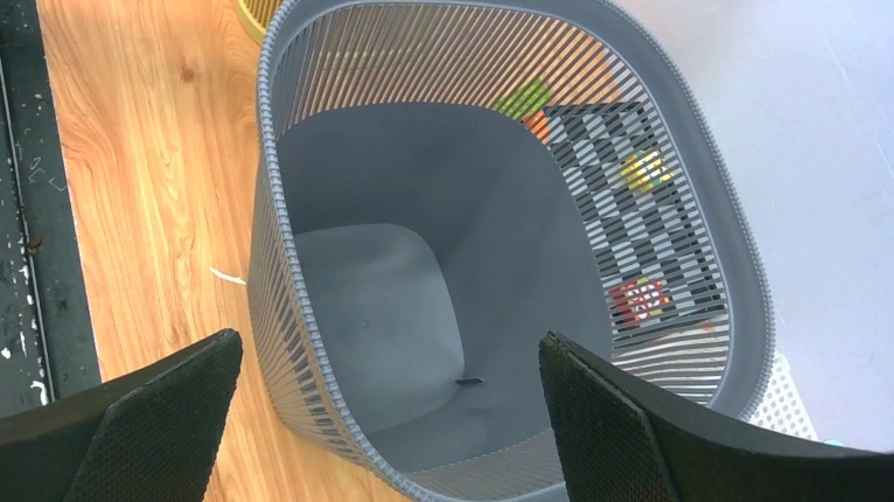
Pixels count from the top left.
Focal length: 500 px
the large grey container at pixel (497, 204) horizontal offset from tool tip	8.1 centimeters right
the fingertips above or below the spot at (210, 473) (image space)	above
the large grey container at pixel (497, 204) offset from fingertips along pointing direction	24.2 centimeters
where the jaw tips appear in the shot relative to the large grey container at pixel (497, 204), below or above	below
